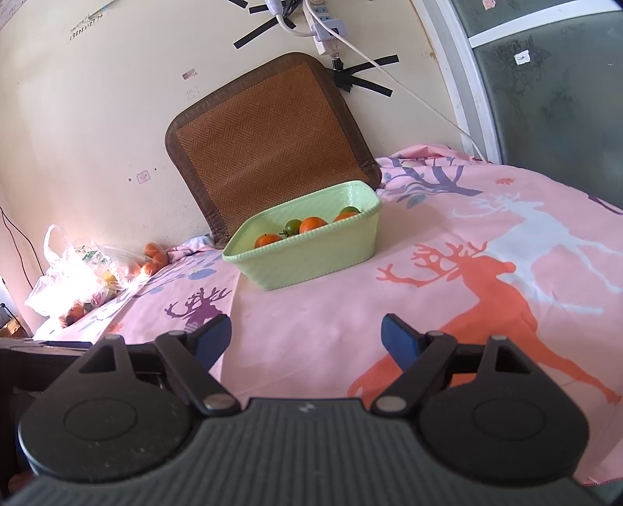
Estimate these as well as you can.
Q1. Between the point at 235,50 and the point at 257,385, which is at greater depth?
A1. the point at 235,50

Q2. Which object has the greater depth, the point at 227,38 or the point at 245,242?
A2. the point at 227,38

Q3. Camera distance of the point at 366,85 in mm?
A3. about 538 millimeters

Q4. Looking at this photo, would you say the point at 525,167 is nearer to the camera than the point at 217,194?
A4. yes

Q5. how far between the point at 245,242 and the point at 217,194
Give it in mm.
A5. about 289 millimeters

